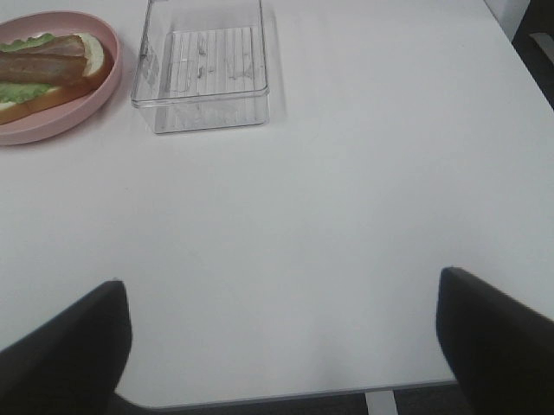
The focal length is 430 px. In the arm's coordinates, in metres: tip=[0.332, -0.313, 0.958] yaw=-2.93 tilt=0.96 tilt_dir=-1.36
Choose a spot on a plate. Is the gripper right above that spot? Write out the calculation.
Plate: at (43, 124)
Going straight down, the gripper lands: below the image
Offset right in the image ≈ -0.224 m
Offset up in the image ≈ 0.257 m
Image right, in the arm's axes = (cos(yaw), sin(yaw)) = (cos(-2.93), sin(-2.93)) = (-0.978, -0.210)
Image up, in the arm's axes = (-sin(yaw), cos(yaw)) = (0.210, -0.978)
Move = offset right × image right + offset up × image up = -0.224 × (-0.978, -0.210) + 0.257 × (0.210, -0.978) = (0.273, -0.204) m
Target = tip + move = (0.332, -0.313) + (0.273, -0.204) = (0.605, -0.517) m
Length of the move = √(0.273² + (-0.204)²) = 0.341 m
Lined up (within 0.02 m)? 0.341 ≥ 0.02, so no
